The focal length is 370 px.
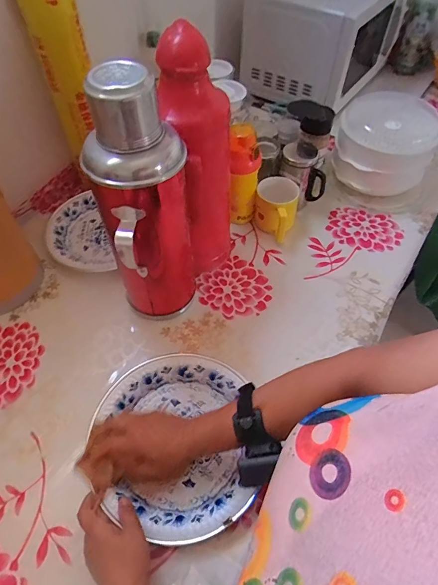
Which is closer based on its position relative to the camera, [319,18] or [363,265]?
[363,265]

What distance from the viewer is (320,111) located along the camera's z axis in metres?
0.771

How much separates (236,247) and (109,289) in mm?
268

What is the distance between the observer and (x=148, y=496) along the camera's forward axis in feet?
1.633

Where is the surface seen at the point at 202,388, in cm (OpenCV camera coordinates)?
(-2.5, 15.0, 58.7)

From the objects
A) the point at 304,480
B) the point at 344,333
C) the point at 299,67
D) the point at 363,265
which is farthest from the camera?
the point at 299,67

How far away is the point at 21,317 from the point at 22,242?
13.3cm

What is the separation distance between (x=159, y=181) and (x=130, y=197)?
0.130 feet

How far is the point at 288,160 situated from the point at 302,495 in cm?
64.1

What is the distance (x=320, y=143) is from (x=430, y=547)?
0.737 m

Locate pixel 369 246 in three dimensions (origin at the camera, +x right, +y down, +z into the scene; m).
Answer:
(0.318, -0.096, 0.789)

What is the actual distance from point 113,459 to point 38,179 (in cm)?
60.2

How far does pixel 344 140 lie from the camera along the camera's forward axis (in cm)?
84.9

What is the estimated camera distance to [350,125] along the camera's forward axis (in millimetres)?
835

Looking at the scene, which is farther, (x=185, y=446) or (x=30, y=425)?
(x=30, y=425)

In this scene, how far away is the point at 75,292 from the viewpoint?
2.345 ft

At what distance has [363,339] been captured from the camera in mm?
649

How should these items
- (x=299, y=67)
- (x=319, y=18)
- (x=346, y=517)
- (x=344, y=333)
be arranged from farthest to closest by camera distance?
(x=299, y=67) → (x=319, y=18) → (x=344, y=333) → (x=346, y=517)

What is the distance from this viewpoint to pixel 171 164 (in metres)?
0.466

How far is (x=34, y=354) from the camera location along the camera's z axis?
24.87 inches

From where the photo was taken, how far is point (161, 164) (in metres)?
0.457

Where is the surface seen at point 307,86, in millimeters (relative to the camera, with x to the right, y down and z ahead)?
(235, -544, 989)
